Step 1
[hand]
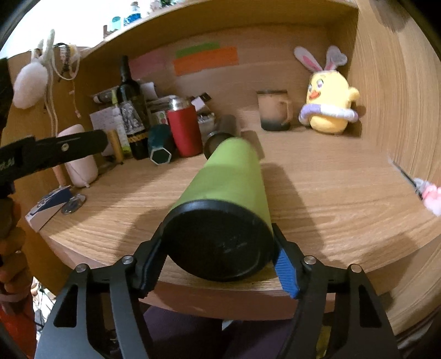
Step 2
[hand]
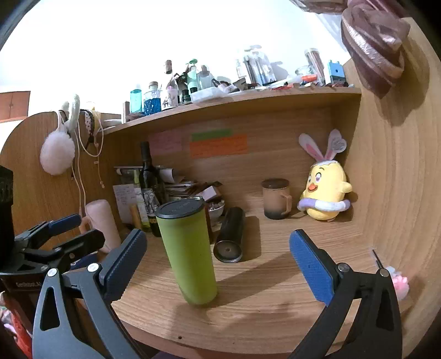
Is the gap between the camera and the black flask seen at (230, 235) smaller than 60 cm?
Yes
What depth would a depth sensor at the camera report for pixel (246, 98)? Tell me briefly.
32.8 cm.
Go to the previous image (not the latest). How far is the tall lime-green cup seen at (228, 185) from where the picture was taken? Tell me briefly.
Its depth is about 9.9 cm.
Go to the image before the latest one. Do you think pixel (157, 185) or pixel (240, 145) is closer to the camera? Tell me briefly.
Looks like pixel (240, 145).
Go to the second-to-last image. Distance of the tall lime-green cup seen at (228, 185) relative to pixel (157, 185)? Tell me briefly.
Best guess: 20.5 cm.
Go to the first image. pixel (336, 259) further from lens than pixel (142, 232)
No
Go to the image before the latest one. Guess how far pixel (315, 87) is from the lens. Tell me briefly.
It's about 33.7 cm away.
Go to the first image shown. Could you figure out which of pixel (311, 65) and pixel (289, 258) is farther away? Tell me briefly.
Looks like pixel (311, 65).
